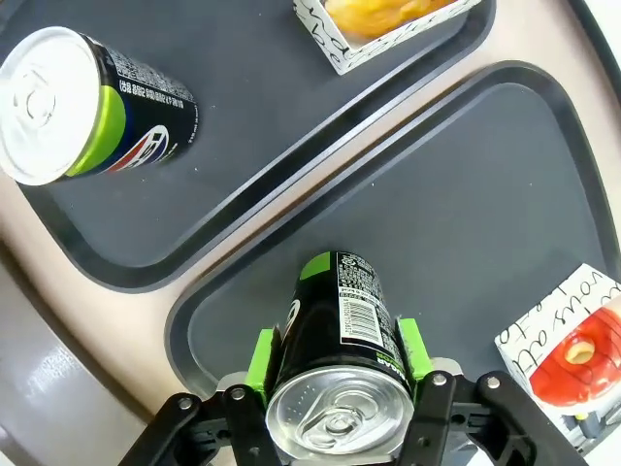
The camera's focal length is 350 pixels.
Q: Which of pixel <239, 438> and pixel <253, 225> is at the greater distance from the camera?
A: pixel <253, 225>
Q: Is pixel <404, 338> in front of the Pepsi can at <92, 111>, as seen from the camera? Reply YES or NO.
A: NO
Q: Is it pixel <500, 56> or pixel <515, 357> that's farther from the camera?
A: pixel <515, 357>
Q: Of pixel <445, 389> and pixel <179, 218>, which is a longer way from the camera?
A: pixel <179, 218>
Q: What's the distance between pixel <239, 438> and the Pepsi can at <92, 111>? In millimeters, please. No need to be exact.
A: about 99 millimetres
